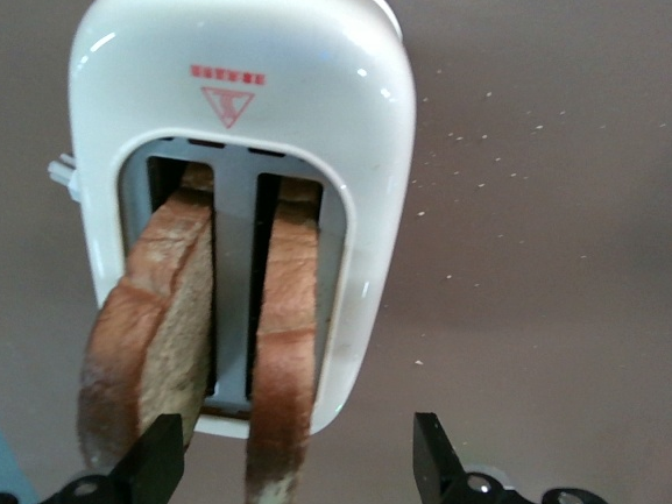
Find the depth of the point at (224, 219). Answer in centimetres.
The depth is 17.8 centimetres.
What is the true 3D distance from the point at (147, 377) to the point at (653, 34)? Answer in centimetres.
roughly 33.5 centimetres
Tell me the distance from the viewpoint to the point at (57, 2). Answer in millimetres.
Its depth is about 282 millimetres.
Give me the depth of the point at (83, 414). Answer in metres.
The depth is 0.132 metres.
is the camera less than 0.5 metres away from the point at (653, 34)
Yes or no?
Yes.
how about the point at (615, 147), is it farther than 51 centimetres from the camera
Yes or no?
No.
